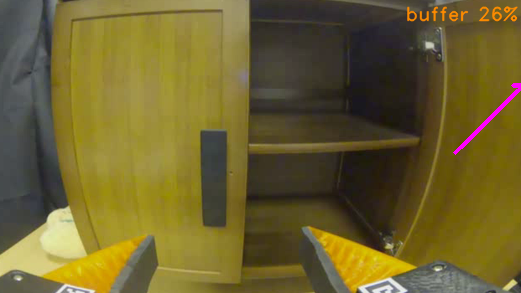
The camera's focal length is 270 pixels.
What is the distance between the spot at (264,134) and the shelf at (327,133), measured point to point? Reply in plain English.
distance from the spot at (264,134) to the shelf at (327,133) is roughly 4.0 inches

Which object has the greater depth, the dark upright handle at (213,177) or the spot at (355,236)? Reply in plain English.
Of the dark upright handle at (213,177) and the spot at (355,236), the more remote from the camera is the spot at (355,236).

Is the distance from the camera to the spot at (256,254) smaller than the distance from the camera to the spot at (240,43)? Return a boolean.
false

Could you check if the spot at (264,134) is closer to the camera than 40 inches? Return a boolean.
true

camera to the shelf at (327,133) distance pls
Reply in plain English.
The camera sees the shelf at (327,133) at a depth of 16.7 inches.

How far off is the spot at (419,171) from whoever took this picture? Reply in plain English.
In camera coordinates, the spot at (419,171) has a depth of 15.5 inches.

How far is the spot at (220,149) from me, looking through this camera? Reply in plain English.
The z-distance from the camera to the spot at (220,149) is 12.3 inches.

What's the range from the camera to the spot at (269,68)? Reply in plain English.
From the lens, the spot at (269,68) is about 26.4 inches away.

